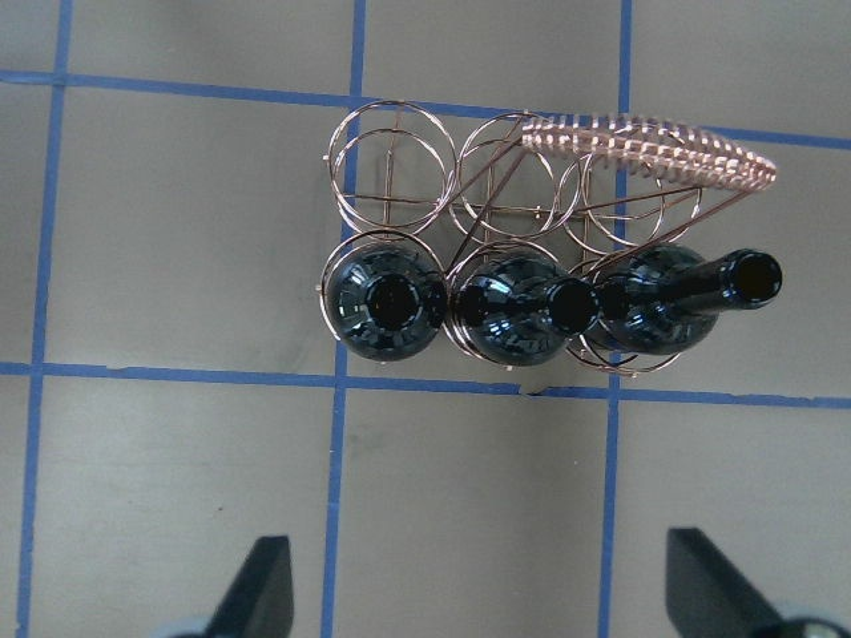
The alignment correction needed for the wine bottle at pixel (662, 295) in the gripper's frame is four inches right and two inches up.
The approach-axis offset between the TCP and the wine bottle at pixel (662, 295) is seven inches.
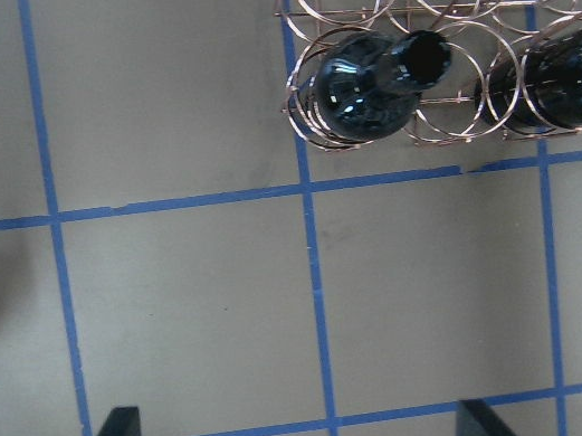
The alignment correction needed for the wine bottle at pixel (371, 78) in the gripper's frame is two inches right and five inches up.
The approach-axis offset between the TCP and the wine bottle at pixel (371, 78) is six inches.
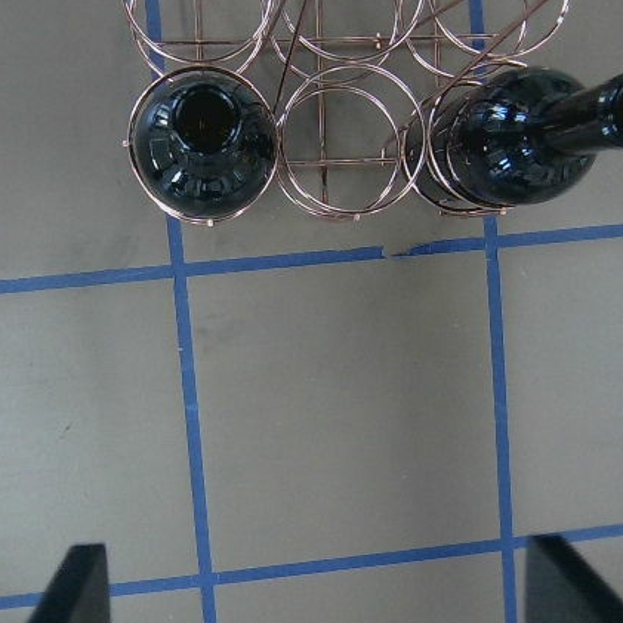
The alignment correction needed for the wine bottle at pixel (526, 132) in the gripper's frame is five inches right and five inches up.
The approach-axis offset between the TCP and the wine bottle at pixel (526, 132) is seven inches.
